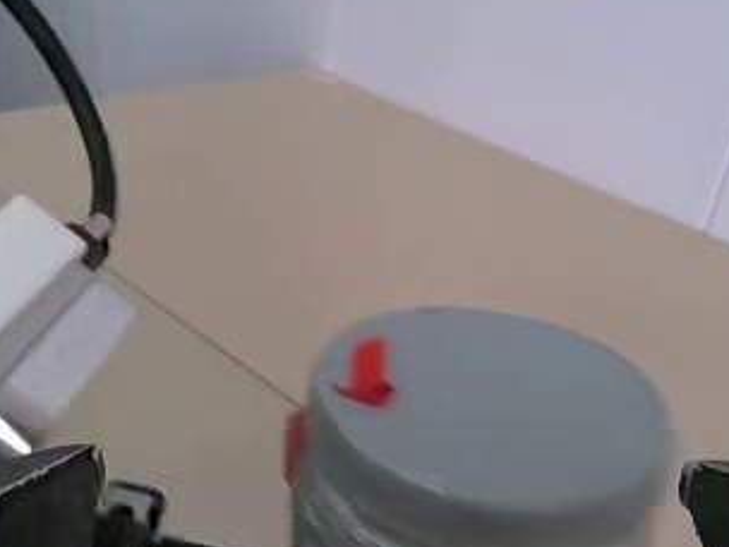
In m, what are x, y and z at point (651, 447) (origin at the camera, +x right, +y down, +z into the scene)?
(0.037, 0.022, 0.121)

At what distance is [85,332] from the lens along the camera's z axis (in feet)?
0.467

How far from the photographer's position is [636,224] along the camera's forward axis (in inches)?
27.93

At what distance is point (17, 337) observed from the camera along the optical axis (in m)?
0.131

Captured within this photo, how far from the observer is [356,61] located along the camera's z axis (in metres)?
0.897

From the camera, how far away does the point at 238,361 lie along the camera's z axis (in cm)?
43.5

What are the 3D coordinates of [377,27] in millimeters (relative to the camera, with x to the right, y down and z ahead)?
(11, -217, 874)

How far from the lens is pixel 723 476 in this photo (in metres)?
0.095

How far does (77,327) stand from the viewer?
0.141 meters

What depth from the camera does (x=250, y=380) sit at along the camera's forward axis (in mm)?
423
